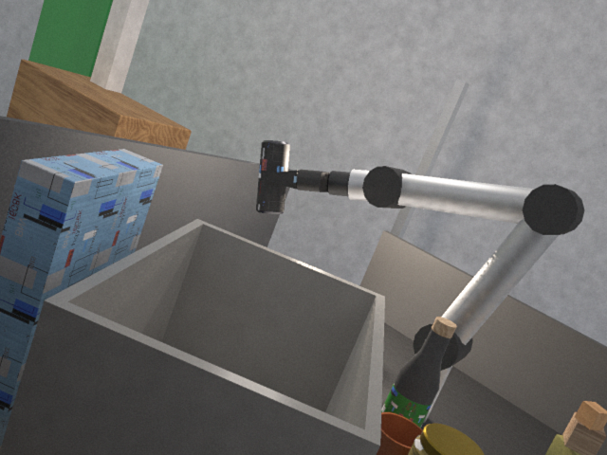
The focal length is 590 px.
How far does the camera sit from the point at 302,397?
2.934 feet

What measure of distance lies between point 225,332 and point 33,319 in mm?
362

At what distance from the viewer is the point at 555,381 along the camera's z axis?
3.959 feet

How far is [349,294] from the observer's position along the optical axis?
0.854m

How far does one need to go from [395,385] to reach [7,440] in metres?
0.506

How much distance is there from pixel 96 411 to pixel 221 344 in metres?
0.398

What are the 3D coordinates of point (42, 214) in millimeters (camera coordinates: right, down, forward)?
(-241, -12, 545)

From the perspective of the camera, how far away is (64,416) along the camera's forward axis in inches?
20.05

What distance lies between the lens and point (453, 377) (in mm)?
1270

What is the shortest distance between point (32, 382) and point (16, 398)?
23 millimetres

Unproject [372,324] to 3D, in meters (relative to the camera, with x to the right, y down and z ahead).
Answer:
(0.087, 0.123, 0.748)

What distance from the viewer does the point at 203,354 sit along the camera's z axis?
90.5 cm

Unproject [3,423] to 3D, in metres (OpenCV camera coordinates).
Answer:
(-0.301, 0.196, 0.593)

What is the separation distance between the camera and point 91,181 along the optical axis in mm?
564

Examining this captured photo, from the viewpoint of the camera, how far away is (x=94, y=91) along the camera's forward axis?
2.258 m

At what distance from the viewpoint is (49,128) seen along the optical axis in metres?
1.047
